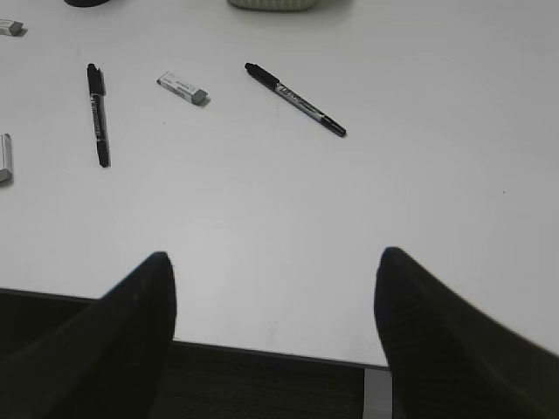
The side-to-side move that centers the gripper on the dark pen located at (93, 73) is 19.0cm to the left.
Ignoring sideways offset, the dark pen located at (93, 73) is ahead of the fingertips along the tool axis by 38.4cm.
